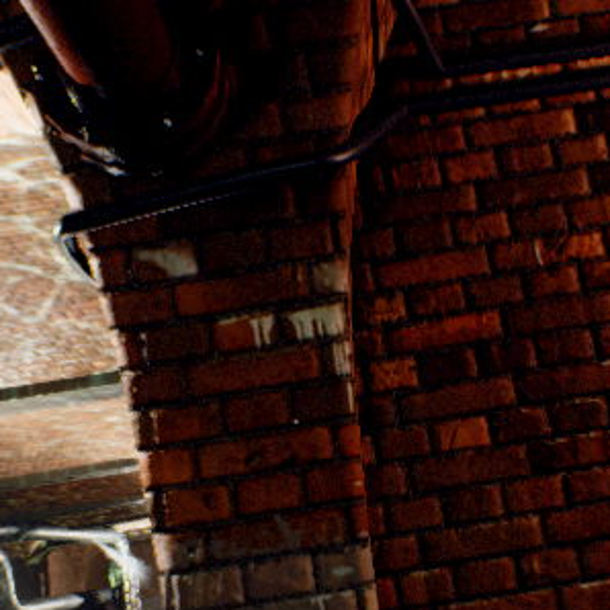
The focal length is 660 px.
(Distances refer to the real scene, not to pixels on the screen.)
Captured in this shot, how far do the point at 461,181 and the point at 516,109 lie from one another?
0.27 metres

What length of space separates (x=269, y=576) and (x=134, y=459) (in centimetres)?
1125

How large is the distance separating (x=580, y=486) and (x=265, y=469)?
31.4 inches

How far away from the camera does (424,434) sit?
163 cm

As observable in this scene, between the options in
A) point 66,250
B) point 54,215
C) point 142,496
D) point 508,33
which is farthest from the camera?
point 142,496

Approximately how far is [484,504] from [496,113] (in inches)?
43.1

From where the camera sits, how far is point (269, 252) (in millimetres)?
1569

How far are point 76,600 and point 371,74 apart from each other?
27.0 m

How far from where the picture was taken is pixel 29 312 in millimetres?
6262

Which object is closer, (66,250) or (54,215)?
(66,250)

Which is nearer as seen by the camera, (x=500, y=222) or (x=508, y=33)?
(x=500, y=222)

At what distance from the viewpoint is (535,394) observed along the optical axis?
1.64 meters

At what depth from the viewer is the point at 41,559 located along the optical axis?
26783 millimetres

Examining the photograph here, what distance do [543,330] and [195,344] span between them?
89cm

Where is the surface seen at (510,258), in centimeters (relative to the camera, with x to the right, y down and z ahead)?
(56, -11, 178)

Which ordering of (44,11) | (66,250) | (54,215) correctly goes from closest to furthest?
(44,11)
(66,250)
(54,215)

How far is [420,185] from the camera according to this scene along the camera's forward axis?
189 centimetres

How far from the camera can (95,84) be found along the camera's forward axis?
1.46 meters

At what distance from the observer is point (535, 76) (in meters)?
1.97

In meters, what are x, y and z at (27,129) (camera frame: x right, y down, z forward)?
(-1.20, -0.72, 3.29)

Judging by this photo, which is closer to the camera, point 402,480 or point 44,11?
point 44,11

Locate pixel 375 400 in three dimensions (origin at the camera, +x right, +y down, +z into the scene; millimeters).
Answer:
(187, 254, 1682)

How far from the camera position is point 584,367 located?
1.65 metres
